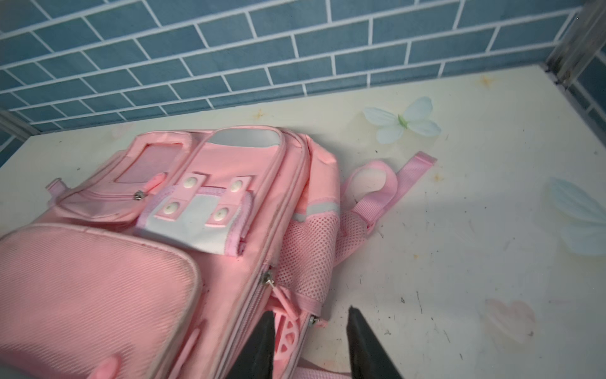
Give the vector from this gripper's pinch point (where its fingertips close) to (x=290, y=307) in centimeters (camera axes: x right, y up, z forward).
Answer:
(-1.3, -3.0, 7.0)

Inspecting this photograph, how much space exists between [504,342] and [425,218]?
11.9 cm

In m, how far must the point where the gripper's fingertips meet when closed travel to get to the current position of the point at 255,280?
0.086

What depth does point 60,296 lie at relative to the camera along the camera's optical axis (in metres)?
0.183

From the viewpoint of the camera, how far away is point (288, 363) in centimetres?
15.9

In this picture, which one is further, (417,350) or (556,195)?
(556,195)

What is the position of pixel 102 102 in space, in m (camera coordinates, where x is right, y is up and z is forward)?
(-0.473, 0.203, 0.493)

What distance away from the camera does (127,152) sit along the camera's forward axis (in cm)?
32.8

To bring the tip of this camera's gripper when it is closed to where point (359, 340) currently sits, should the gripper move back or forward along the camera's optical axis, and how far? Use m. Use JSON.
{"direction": "back", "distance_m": 0.021}

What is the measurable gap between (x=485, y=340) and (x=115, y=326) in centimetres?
30.2

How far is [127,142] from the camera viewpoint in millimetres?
447

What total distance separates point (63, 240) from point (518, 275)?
45.6 cm

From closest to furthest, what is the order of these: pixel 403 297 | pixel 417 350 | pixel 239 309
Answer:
pixel 239 309
pixel 417 350
pixel 403 297

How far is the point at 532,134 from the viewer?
0.920ft

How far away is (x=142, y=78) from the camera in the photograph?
0.437m

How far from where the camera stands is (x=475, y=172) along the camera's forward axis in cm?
26.9

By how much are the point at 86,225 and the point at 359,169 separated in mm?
335

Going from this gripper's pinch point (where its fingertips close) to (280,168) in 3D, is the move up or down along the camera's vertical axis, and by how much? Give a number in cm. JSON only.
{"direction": "up", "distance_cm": 8.0}

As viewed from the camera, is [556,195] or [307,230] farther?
[556,195]

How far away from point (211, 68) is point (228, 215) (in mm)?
341

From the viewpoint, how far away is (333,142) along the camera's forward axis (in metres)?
0.339

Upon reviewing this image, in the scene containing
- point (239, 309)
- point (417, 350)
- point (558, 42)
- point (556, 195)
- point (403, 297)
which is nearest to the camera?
point (239, 309)

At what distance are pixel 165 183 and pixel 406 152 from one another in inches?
12.66

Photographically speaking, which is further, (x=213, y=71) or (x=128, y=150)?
(x=213, y=71)

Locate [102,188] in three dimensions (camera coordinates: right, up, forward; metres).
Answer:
(-0.281, 0.010, 0.292)

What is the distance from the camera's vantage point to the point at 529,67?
34.5 cm

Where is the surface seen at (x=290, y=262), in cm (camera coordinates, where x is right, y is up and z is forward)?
(-1.4, -5.6, 19.3)
